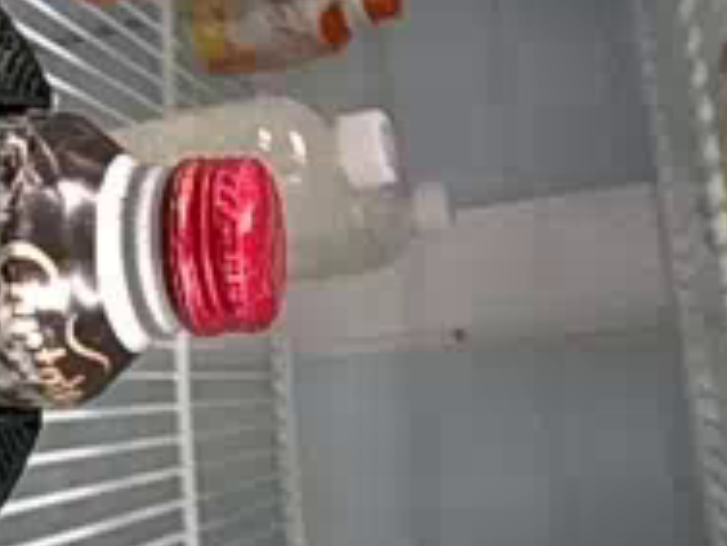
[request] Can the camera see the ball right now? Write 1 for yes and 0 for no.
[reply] 0
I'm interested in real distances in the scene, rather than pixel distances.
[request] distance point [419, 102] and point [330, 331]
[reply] 18.2 cm
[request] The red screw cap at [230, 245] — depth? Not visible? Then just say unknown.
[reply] 17.5 cm
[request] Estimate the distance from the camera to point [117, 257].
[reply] 17.3 cm
